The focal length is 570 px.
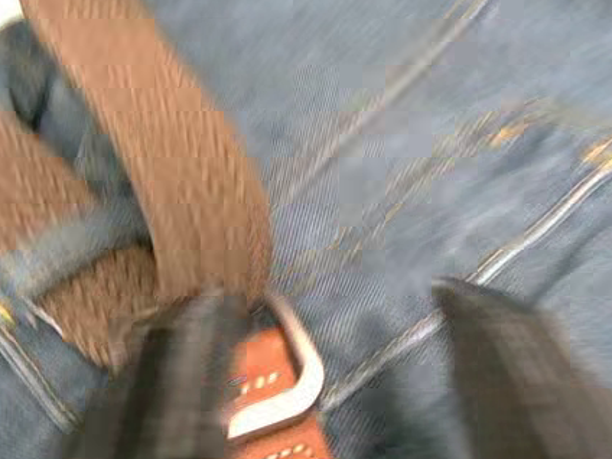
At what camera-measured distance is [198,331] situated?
7.4 centimetres

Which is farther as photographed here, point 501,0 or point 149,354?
point 501,0

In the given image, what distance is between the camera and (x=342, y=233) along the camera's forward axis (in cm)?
16.7

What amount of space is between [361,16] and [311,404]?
0.180 m

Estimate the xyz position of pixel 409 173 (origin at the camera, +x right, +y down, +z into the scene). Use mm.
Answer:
(32, -17, 180)

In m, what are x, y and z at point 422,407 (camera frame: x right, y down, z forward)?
(0.026, 0.040, 0.125)

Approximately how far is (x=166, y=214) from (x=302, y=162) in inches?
3.72

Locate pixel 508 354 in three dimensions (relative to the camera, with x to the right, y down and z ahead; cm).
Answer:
(2.6, 1.6, 7.1)

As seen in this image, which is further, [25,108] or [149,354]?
[25,108]

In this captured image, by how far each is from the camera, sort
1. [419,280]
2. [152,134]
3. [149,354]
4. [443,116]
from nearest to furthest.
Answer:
[149,354] < [152,134] < [419,280] < [443,116]

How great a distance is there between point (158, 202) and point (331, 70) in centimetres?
13.9

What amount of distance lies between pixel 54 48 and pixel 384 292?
0.096m

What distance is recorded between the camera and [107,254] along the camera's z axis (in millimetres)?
134

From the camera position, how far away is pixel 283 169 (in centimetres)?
18.8

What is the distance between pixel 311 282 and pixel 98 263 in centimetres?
5.6

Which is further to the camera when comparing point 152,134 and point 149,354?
point 152,134

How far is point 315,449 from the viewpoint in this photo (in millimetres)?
105

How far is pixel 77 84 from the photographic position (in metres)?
0.113

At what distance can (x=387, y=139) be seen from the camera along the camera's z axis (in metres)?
0.193

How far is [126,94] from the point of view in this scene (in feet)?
0.377

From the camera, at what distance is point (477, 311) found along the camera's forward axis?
8.2 centimetres

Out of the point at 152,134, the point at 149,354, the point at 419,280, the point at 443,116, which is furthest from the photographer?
the point at 443,116

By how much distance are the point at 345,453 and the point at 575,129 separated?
128mm
